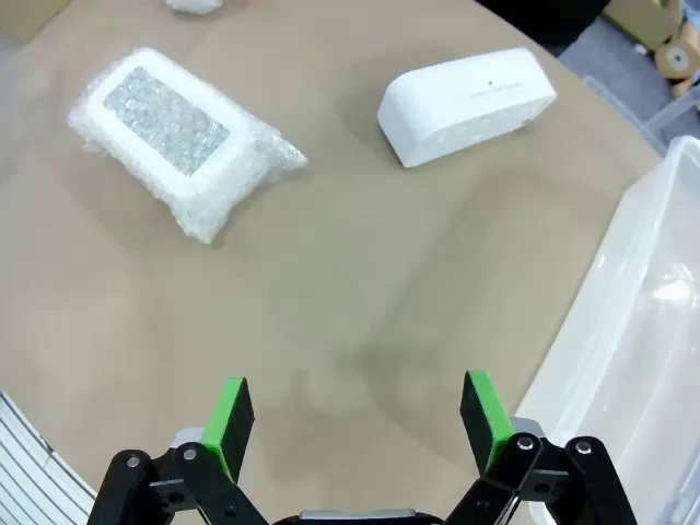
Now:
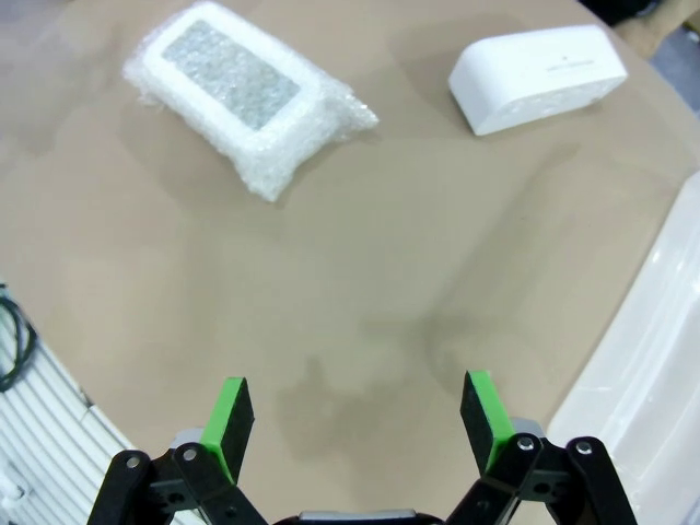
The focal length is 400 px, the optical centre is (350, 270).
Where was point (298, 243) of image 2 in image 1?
[236, 283]
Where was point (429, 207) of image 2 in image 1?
[362, 241]
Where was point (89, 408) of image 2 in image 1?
[50, 454]
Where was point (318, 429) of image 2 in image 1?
[269, 464]
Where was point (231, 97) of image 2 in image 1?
[165, 144]
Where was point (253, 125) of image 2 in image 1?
[185, 170]
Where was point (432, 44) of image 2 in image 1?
[362, 80]
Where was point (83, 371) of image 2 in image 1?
[40, 415]
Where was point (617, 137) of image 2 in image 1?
[551, 156]
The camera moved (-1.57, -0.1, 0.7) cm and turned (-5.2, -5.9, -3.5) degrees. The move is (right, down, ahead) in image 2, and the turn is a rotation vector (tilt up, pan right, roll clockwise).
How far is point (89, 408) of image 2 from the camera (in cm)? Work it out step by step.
In image 1: (50, 454)
Lens distortion: too large to triangulate
Depth ≈ 39.3 cm
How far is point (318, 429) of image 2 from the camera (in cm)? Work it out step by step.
In image 1: (269, 464)
Lens distortion: too large to triangulate
Depth ≈ 26.9 cm
